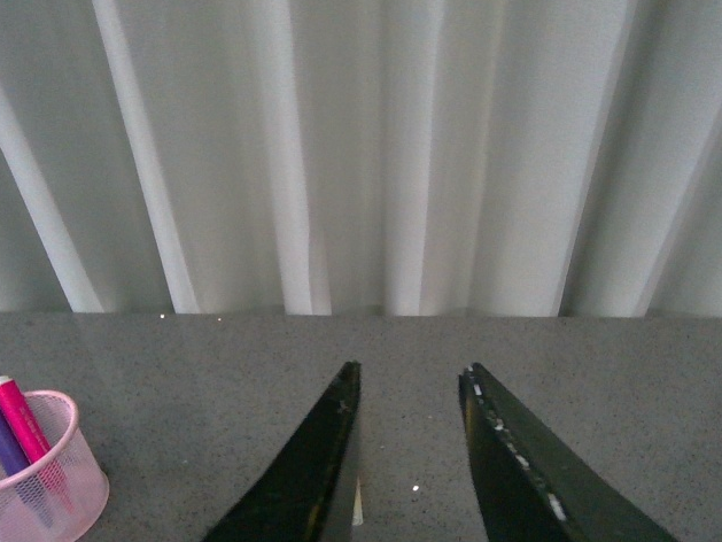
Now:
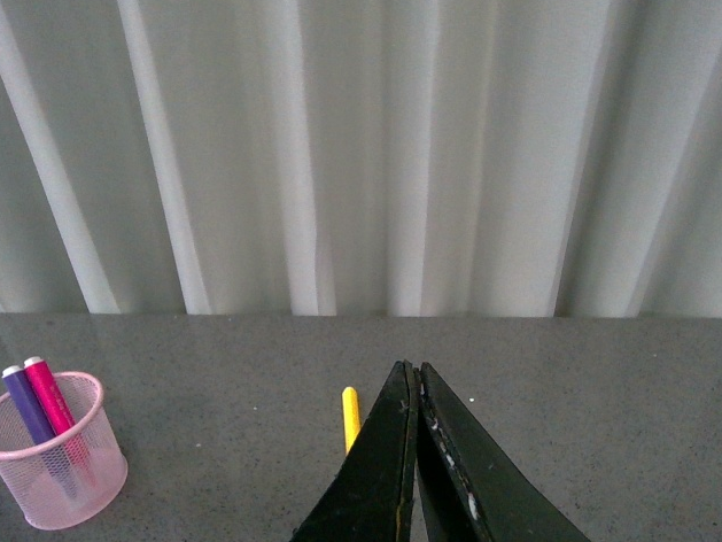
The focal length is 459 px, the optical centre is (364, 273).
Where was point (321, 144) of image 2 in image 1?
[315, 136]
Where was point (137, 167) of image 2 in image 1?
[117, 158]
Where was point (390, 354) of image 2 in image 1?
[388, 358]
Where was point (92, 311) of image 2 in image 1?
[75, 310]
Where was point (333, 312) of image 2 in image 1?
[328, 312]
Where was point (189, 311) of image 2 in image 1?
[177, 310]
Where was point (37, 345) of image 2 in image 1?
[15, 348]
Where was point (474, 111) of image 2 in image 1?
[479, 101]
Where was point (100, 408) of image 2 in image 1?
[76, 430]
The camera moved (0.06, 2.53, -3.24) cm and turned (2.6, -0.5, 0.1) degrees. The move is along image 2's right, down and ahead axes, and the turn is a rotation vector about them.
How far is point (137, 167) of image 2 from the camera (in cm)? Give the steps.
Same point in image 1: (117, 158)
Lens distortion: small
With the camera's turn undone = (117, 158) rotated by (-2.6, 0.5, -0.1) degrees = (124, 181)
Disparity in y = 181 − 167 = 14 px
Pixels from centre = 181 − 273 = -92 px
Depth = (focal length × move down − pixels from centre × move ahead) ÷ disparity = (459 × 2.53 − (-92) × (-3.24)) ÷ 14 = (1161.27 − 298.08) ÷ 14 = 863.19 ÷ 14 = 61.7 cm
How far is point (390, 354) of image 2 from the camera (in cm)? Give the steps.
Same point in image 1: (388, 358)
Lens distortion: small
With the camera's turn undone = (388, 358) rotated by (-2.6, 0.5, -0.1) degrees = (392, 380)
Disparity in y = 380 − 354 = 26 px
Pixels from centre = 380 − 273 = 107 px
Depth = (focal length × move down − pixels from centre × move ahead) ÷ disparity = (459 × 2.53 − 107 × (-3.24)) ÷ 26 = (1161.27 − (-346.68)) ÷ 26 = 1507.95 ÷ 26 = 58.0 cm
